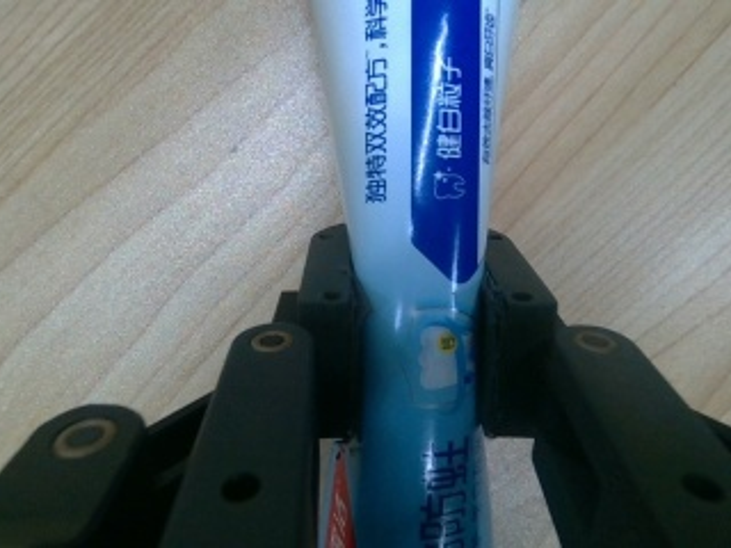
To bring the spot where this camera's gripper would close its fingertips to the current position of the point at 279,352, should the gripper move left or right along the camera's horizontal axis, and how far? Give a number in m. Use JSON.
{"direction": "left", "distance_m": 0.024}

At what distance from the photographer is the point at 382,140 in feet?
0.265

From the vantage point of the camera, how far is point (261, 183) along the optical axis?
11.6 centimetres

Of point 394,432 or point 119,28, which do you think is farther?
point 119,28

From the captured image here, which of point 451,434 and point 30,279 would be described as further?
point 30,279

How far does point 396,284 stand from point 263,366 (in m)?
0.026

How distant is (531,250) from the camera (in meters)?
0.120

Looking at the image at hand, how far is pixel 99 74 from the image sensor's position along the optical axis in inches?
4.44

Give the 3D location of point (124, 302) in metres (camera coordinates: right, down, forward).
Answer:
(-0.056, 0.007, 0.117)

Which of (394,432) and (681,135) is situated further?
(681,135)

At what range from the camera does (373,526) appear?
84mm

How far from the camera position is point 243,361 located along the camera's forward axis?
71 millimetres

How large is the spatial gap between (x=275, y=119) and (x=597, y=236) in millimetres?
82

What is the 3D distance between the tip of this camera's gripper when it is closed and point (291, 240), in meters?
0.032

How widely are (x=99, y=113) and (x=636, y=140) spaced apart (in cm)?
12.7

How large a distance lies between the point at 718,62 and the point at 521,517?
0.401ft

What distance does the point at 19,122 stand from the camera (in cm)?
11.3

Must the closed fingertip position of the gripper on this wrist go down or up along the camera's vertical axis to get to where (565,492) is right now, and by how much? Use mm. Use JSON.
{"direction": "down", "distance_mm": 29}

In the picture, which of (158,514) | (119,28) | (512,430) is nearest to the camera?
(158,514)

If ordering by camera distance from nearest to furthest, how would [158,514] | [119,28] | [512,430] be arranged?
[158,514] → [512,430] → [119,28]

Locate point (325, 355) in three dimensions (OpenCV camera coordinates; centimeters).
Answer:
(-0.6, 1.3, 8.1)

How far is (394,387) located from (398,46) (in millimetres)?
55

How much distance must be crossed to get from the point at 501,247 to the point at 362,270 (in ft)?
0.095

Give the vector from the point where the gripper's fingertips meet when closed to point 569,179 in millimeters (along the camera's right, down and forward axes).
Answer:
(38, -25, 8)

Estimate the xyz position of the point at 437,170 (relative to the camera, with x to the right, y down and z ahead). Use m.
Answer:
(0.012, -0.017, 0.080)

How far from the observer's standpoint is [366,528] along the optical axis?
0.277 feet

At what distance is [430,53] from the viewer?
77 millimetres
